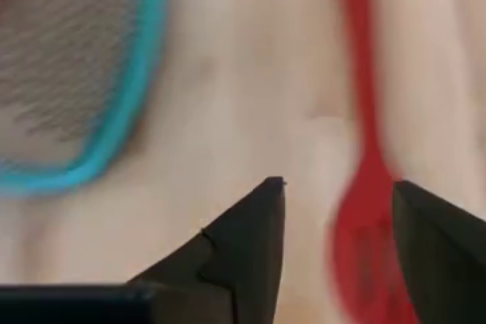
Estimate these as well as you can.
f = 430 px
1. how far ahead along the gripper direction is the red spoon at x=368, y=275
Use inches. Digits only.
3.2
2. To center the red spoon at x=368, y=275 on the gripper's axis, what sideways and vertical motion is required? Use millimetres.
24 to the right and 93 down
